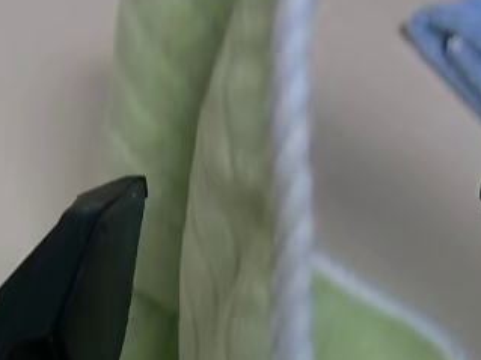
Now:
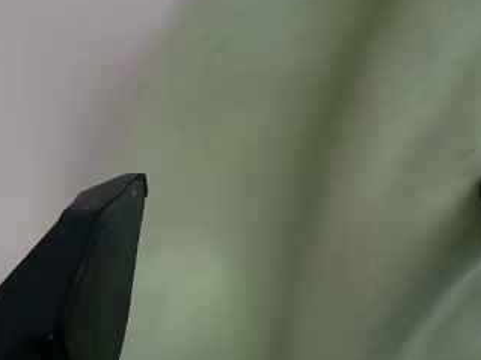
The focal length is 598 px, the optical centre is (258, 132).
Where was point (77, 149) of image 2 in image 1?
[69, 129]
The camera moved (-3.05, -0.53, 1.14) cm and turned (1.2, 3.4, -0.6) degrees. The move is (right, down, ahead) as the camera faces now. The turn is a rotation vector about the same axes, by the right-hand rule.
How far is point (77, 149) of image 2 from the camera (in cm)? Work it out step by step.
Same point in image 1: (69, 129)
Lens distortion: small
Corrected for the turn = (69, 129) rotated by (-1.2, -3.4, 0.6) degrees = (29, 139)
Disparity in x = 29 - 77 = -48 px
Pixels from centre = 29 - 258 = -229 px
Depth = (focal length * move right - pixels from centre * move ahead) / disparity = (598 * (-3.05) - (-229) * 1.14) / (-48) = (-1823.9 - (-261.06)) / (-48) = -1562.84 / (-48) = 32.6 cm
